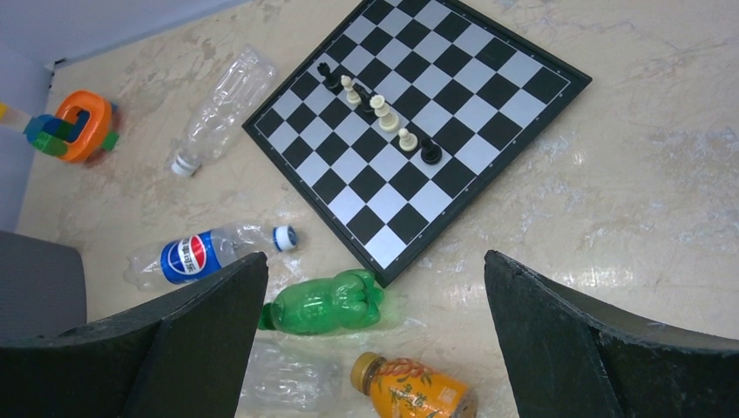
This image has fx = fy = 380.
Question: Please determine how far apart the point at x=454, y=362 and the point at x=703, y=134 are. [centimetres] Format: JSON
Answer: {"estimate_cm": 33.4}

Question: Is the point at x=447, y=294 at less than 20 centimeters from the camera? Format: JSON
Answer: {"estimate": false}

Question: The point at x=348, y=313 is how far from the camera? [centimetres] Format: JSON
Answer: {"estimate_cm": 37.0}

